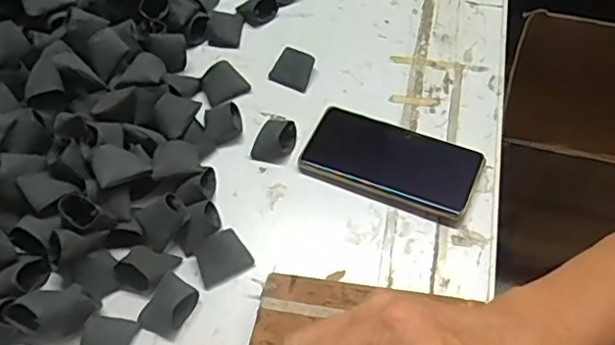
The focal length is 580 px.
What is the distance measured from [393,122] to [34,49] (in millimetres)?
341

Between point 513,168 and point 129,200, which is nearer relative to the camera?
point 129,200

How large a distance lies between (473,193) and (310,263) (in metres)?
0.160

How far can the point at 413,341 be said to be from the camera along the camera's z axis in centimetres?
20.7

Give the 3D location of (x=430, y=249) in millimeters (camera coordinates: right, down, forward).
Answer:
(107, 66, 494)

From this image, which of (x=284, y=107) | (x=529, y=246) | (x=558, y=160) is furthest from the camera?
(x=529, y=246)

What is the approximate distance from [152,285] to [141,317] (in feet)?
0.083

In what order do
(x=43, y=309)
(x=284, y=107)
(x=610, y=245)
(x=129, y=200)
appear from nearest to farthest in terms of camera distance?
(x=610, y=245) → (x=43, y=309) → (x=129, y=200) → (x=284, y=107)

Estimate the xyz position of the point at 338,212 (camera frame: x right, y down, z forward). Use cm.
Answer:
(3.0, 3.5, 52.4)

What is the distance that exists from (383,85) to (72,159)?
0.296 m

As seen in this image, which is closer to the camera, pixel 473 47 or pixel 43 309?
pixel 43 309

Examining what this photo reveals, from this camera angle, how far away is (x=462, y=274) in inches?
18.90

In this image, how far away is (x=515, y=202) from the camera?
1.027m

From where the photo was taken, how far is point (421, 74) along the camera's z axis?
1.971ft

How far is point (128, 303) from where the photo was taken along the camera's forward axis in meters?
0.500

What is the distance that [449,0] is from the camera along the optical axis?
0.650 metres

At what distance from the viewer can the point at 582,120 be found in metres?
1.301

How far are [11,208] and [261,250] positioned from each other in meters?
0.212

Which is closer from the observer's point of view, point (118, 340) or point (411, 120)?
point (118, 340)

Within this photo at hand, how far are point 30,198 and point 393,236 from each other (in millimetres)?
304

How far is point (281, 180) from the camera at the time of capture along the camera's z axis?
0.550 meters

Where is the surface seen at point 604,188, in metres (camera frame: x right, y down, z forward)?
(0.501, 0.028, 0.924)

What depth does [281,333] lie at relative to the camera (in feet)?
1.508
